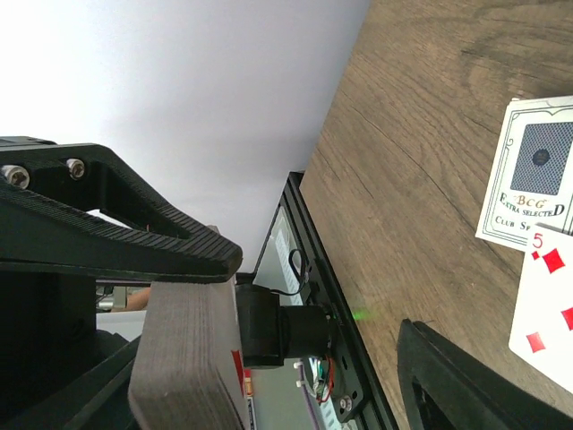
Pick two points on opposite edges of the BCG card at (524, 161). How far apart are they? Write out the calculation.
True size ≈ 9.1 cm
Endpoints: (524, 100), (524, 248)
Size in pixels = 248 − 100 = 148 px
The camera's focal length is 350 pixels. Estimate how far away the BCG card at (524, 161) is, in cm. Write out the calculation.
Depth = focal length × true size ÷ size in pixels = 350 × 9.1 ÷ 148 = 21.5 cm
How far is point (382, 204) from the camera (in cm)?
37.2
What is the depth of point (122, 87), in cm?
50.6
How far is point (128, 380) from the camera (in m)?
0.064
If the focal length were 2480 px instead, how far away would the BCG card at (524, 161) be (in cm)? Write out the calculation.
Depth = focal length × true size ÷ size in pixels = 2480 × 9.1 ÷ 148 = 152.5 cm
